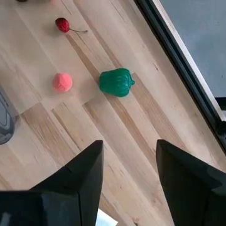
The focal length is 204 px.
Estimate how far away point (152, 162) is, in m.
0.385
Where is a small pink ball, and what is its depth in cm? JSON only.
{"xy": [63, 81], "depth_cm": 32.2}
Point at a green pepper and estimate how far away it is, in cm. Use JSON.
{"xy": [117, 81], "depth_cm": 32.6}
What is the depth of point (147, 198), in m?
0.386
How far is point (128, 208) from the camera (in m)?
0.378
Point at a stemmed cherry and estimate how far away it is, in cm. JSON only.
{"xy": [63, 25], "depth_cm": 32.6}
